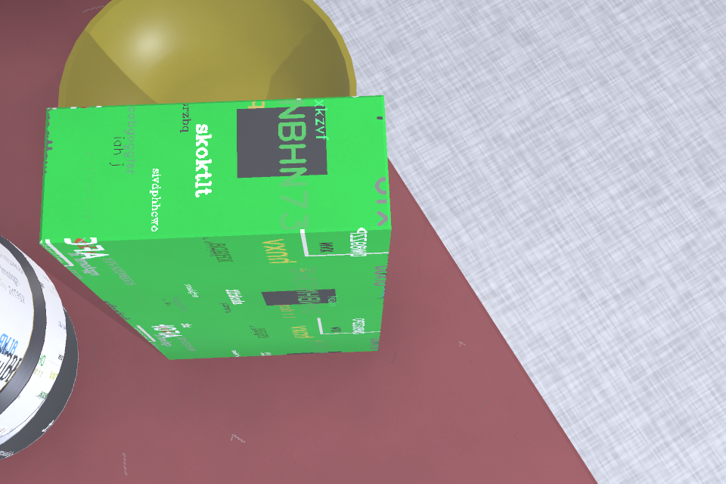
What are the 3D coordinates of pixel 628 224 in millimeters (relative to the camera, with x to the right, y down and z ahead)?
(391, -25, 1425)

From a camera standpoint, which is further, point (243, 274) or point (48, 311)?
point (48, 311)

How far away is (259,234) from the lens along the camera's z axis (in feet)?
0.821

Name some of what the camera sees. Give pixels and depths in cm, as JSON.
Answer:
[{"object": "box", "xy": [226, 220], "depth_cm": 25.1}]

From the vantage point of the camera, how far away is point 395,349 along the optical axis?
423mm

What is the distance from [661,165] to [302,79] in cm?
111.1

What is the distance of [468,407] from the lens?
41.6 cm

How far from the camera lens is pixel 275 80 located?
0.455 metres

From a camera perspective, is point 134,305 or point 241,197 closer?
point 241,197

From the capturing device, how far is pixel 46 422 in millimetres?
401

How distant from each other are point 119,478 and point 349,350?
0.362 feet

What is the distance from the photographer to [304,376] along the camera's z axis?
420mm

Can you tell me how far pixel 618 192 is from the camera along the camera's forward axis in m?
1.439

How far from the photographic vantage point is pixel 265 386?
0.418 metres

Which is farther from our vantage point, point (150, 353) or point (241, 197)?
point (150, 353)

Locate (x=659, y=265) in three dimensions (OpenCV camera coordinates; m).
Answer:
(0.432, 0.035, 1.407)

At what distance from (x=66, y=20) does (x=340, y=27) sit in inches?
42.41

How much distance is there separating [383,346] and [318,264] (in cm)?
15.0
